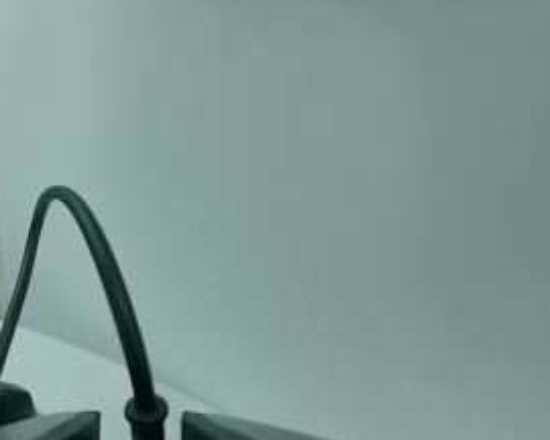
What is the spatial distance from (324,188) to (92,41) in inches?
8.35

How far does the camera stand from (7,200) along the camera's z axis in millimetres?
352

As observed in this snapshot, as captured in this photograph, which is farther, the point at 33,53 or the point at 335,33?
the point at 33,53

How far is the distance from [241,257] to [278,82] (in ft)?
0.290

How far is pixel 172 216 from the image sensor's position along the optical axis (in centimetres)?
18.8

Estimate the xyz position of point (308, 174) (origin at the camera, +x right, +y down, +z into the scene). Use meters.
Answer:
(0.015, -0.020, 0.144)

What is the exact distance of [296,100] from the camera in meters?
0.141

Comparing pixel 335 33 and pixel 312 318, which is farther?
pixel 312 318

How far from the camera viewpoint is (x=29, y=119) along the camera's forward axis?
0.279 meters

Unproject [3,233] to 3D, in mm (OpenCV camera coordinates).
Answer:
(-449, 10, 383)

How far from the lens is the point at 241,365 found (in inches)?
7.04

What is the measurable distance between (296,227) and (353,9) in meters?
0.095

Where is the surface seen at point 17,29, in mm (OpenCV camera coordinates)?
(-291, -262, 270)

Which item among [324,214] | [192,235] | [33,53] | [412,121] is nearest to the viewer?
[412,121]

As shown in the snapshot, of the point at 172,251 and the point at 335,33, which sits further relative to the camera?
the point at 172,251

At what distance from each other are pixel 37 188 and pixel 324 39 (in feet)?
1.102

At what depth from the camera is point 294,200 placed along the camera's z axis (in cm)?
14.9

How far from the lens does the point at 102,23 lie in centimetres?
19.3

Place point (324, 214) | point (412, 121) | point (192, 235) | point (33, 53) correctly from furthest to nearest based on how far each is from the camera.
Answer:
1. point (33, 53)
2. point (192, 235)
3. point (324, 214)
4. point (412, 121)

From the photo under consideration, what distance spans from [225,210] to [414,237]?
9.1 cm

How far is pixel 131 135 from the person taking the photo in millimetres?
196

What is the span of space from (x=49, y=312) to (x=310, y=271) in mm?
389

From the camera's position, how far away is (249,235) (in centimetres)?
16.3
